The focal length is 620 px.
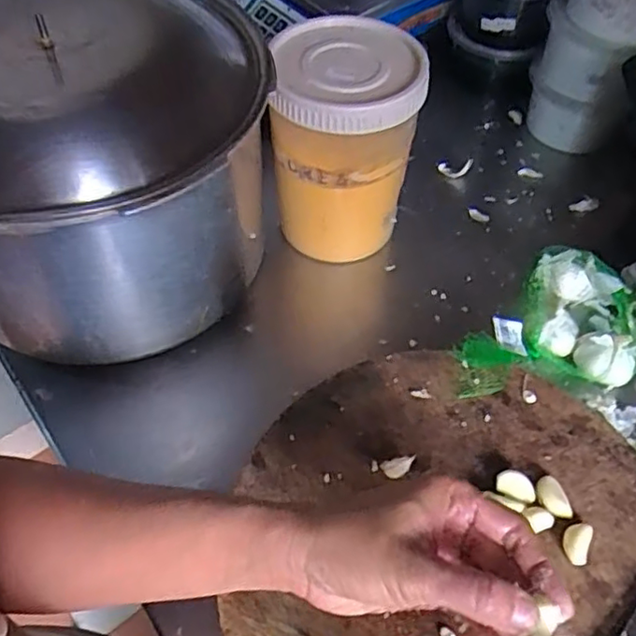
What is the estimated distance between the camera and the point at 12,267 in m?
0.375

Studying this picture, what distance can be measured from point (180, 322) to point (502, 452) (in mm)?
248

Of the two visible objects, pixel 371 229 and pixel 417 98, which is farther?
pixel 371 229

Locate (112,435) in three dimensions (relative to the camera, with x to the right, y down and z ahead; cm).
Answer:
(-16.2, 9.2, 49.0)

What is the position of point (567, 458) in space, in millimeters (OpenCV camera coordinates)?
(172, 97, 429)

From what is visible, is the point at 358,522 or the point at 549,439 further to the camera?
the point at 549,439

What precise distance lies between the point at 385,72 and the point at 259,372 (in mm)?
251

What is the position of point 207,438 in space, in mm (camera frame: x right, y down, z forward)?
(-90, 98, 507)

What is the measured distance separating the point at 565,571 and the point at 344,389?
0.599 feet

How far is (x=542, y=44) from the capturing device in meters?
0.633

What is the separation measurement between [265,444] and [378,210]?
215mm

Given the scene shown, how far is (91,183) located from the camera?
35.1 centimetres

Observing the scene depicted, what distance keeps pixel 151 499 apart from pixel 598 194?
52.1cm

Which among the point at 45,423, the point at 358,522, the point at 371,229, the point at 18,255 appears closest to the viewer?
the point at 358,522

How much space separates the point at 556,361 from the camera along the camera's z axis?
486mm

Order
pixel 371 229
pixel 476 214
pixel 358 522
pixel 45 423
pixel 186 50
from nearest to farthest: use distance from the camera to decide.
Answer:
pixel 358 522
pixel 186 50
pixel 45 423
pixel 371 229
pixel 476 214

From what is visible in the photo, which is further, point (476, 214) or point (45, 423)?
point (476, 214)

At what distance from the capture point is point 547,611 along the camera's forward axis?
26.4 cm

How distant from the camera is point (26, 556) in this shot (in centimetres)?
28.9

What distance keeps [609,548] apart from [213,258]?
323 mm

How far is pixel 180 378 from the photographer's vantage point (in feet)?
1.634

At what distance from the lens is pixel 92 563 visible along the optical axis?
296 mm

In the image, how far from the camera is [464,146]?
0.670 meters
